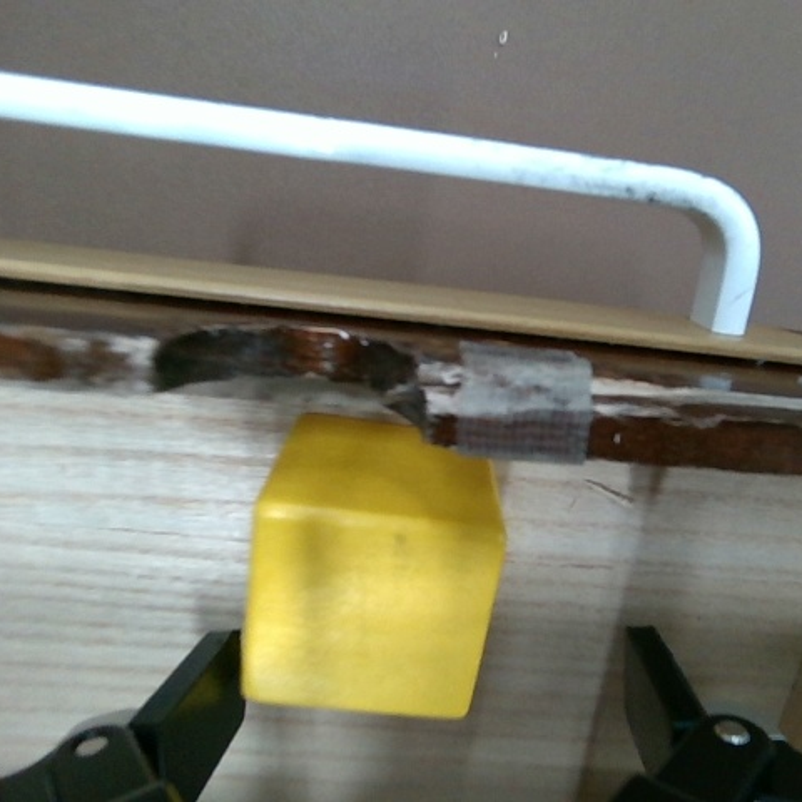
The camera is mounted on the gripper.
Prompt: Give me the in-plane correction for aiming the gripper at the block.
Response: 0.4 in left and 1.3 in up

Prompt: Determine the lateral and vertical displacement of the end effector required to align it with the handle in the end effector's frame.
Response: 0.4 in left and 4.4 in up

